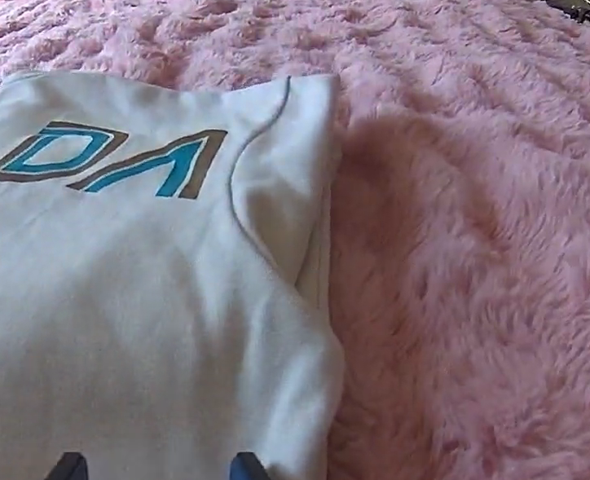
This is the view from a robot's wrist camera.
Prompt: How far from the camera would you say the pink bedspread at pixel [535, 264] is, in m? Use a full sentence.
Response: The pink bedspread at pixel [535, 264] lies at roughly 0.261 m from the camera.

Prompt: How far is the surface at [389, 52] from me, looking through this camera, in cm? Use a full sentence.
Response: In this image, the depth of the surface at [389, 52] is roughly 53.4 cm.

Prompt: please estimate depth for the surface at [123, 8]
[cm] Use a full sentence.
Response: The range from the camera to the surface at [123, 8] is 96.0 cm.

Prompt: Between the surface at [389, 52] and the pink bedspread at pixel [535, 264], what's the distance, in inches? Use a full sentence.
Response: The straight-line distance between the surface at [389, 52] and the pink bedspread at pixel [535, 264] is 12.9 in.

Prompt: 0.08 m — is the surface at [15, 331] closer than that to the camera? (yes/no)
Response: no

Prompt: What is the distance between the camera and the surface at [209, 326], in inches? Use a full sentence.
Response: The camera sees the surface at [209, 326] at a depth of 6.8 in.

